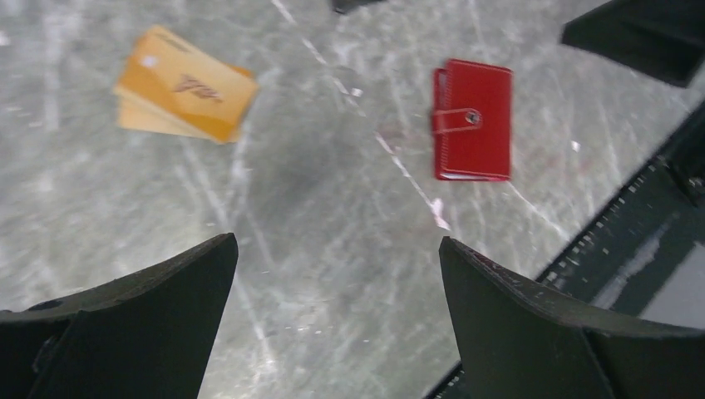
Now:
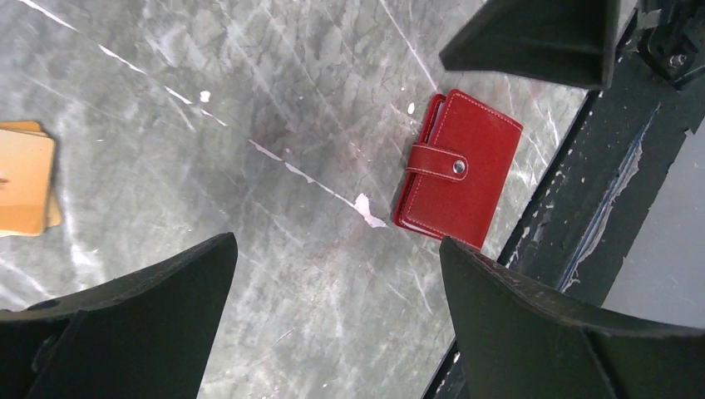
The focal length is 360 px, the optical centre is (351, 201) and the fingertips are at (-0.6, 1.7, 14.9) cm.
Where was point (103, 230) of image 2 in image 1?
[259, 157]
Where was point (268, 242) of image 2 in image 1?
[363, 209]
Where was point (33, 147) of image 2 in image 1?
[243, 85]
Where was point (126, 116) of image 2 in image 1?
[303, 87]
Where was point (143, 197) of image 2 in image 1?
[292, 144]
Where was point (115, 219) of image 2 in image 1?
[269, 153]
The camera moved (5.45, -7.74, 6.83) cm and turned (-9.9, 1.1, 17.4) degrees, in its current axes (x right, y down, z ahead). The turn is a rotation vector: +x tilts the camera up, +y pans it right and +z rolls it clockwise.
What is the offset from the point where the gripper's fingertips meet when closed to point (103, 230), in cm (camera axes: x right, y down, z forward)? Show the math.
Same point in image 1: (259, 157)
Lens distortion: small
Corrected for the turn = (259, 157) rotated by (9.9, -1.1, -17.4) degrees = (230, 125)
Shift in x = 230 - 103 = 127 px
Pixels from centre = 230 - 351 = -121 px
Depth = (focal length × move right - pixels from centre × move ahead) / shift = (360 × 5.45 - (-121) × 6.83) / 127 = (1962 - (-826.43)) / 127 = 2788.43 / 127 = 22.0 cm
Right of the camera ≈ -15.4 cm
Down from the camera ≈ 1.8 cm
From the fingertips = (right, down, depth) - fingertips = (-15.4, 1.8, 22.0) - (-0.6, 1.7, 14.9) = (-14.8, 0.1, 7.1) cm
Between the fingers? no
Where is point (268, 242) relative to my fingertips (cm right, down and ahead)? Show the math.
Same point in image 1: (363, 209)
Lens distortion: small
Corrected for the turn = (363, 209) rotated by (9.9, -1.1, -17.4) degrees = (349, 144)
Shift in y = 144 - 242 = -98 px
Pixels from centre = 144 - 201 = -57 px
Depth = (focal length × move down - pixels from centre × move ahead) / shift = (360 × (-7.74) - (-57) × 6.83) / (-98) = (-2786.4 - (-389.31)) / (-98) = -2397.09 / (-98) = 24.5 cm
Right of the camera = (x - centre x) × depth / focal length = (268 - 351) × 24.5 / 360 = -5.6 cm
Down from the camera = (y - centre y) × depth / focal length = (242 - 201) × 24.5 / 360 = 2.8 cm
From the fingertips = (right, down, depth) - fingertips = (-5.6, 2.8, 24.5) - (-0.6, 1.7, 14.9) = (-5.0, 1.1, 9.6) cm
Between the fingers? no
